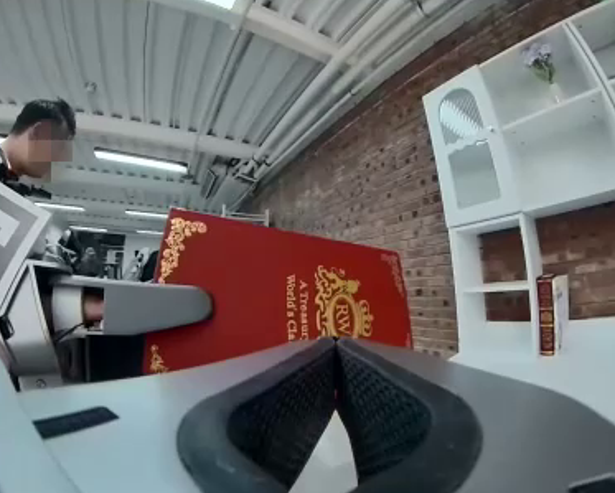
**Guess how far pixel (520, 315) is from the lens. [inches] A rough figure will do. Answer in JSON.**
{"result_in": 34}

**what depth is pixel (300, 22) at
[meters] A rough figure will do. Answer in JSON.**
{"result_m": 1.47}

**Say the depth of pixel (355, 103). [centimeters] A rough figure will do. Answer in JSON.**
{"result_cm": 194}

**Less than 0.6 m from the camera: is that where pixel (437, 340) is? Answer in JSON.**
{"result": false}

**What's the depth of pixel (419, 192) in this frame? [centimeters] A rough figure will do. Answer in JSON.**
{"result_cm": 138}

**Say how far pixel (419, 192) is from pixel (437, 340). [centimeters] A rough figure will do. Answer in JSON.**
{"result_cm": 88}

